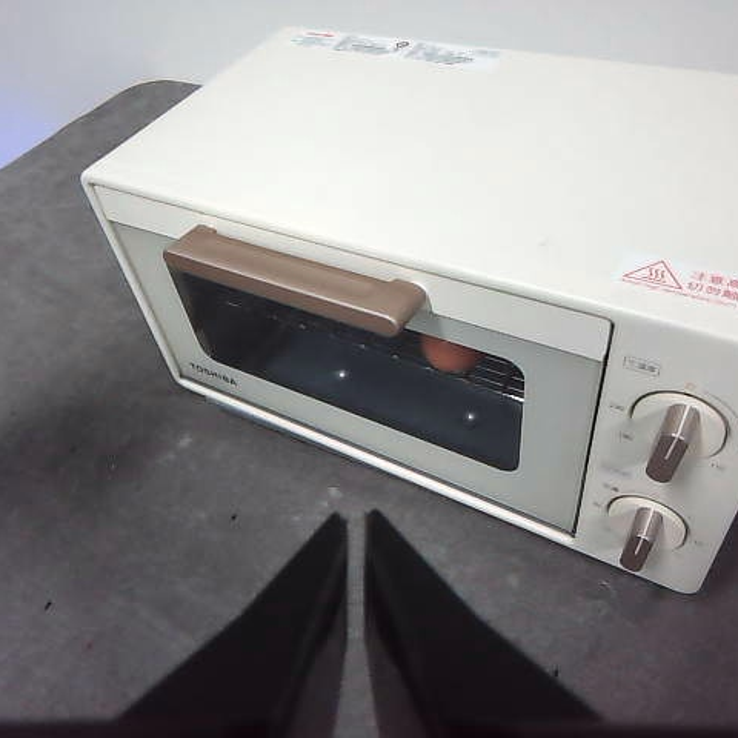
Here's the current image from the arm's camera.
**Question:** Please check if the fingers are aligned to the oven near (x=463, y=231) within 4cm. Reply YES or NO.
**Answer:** NO

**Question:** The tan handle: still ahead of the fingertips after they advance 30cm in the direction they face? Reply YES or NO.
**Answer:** NO

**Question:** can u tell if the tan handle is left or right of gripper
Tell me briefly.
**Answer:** My answer: left.

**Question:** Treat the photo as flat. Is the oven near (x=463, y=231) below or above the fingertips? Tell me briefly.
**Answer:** In the photo, the oven near (x=463, y=231) is above the fingertips.

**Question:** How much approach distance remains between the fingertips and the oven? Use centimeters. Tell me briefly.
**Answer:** Around 20.6cm forward.

